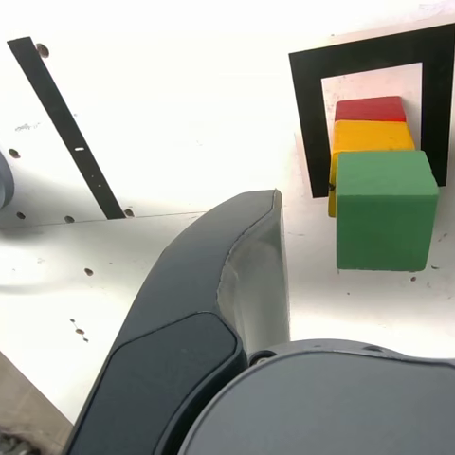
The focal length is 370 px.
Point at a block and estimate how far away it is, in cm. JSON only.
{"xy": [386, 189], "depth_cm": 14.1}
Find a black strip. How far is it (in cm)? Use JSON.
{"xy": [24, 49], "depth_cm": 25.3}
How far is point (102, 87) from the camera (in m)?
0.261
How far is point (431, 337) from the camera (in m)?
0.365
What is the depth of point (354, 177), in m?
0.150
